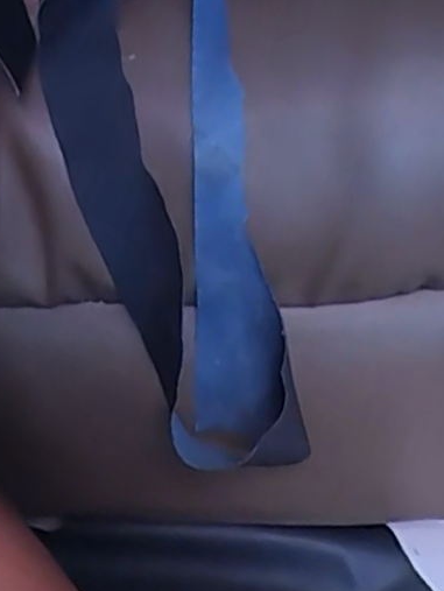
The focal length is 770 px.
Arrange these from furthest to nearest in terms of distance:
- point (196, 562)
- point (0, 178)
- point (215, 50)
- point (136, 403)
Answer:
point (196, 562) → point (136, 403) → point (0, 178) → point (215, 50)

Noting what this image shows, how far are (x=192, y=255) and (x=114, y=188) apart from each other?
2.46 inches

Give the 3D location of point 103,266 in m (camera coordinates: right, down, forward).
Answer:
(-0.072, -0.018, 0.475)

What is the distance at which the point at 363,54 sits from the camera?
40.6 centimetres

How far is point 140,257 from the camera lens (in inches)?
18.63

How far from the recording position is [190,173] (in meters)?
0.43

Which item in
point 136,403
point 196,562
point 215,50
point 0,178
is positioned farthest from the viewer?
point 196,562

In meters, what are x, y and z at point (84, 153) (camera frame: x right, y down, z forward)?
(-0.082, -0.085, 0.468)

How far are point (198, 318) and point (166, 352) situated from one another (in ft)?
0.11

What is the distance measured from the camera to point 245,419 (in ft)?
1.66

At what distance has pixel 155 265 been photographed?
0.47 m

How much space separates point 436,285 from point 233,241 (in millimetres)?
127

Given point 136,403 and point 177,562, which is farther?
point 177,562

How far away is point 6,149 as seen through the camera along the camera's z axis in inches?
18.40

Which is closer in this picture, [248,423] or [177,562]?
[248,423]

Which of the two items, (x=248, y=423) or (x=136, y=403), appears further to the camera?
(x=136, y=403)

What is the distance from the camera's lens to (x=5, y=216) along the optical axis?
1.595ft

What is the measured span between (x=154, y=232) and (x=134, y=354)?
0.10 m

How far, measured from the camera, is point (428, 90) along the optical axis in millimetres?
395

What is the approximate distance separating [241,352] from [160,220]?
3.75 inches

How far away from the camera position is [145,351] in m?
0.50

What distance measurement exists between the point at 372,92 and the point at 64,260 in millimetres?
210

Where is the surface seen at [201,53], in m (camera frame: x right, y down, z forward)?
(-0.012, -0.136, 0.437)
